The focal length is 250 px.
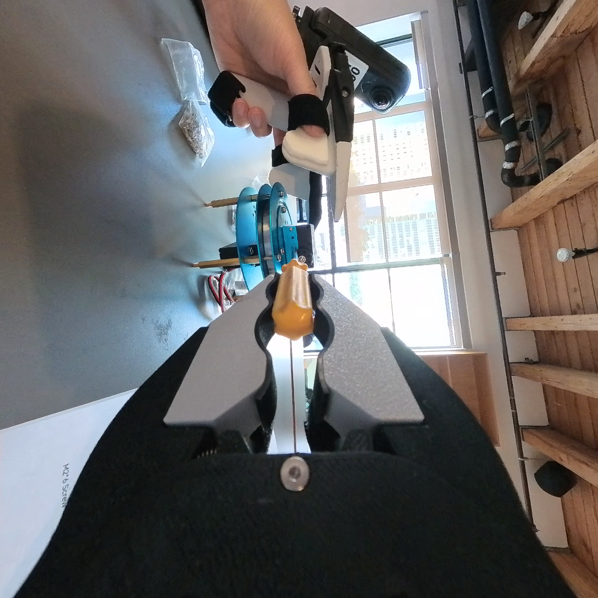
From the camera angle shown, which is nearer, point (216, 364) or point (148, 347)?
point (216, 364)

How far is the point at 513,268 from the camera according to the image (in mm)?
3040

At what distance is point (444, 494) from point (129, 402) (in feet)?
0.252

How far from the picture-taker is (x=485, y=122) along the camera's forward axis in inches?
121.33

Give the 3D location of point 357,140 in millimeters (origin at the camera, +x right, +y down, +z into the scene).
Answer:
(905, -2464, 3911)

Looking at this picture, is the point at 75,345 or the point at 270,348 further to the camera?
the point at 270,348

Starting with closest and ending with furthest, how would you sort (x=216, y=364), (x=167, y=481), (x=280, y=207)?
(x=167, y=481)
(x=216, y=364)
(x=280, y=207)

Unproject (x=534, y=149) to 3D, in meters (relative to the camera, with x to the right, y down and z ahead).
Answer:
(2.567, -1.624, 2.733)

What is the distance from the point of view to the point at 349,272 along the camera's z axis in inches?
146.72

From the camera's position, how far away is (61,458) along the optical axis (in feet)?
0.354

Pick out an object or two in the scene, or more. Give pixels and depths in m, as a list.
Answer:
- white page [32,469]: 0.098 m

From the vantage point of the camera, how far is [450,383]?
9.482 feet

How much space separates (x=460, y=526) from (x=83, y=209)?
0.595 feet

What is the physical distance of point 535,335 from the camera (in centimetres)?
290.2

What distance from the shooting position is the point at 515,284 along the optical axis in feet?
9.890

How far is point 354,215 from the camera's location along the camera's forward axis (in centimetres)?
379.0

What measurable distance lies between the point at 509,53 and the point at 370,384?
4.805m

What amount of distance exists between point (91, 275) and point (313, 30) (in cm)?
27.9
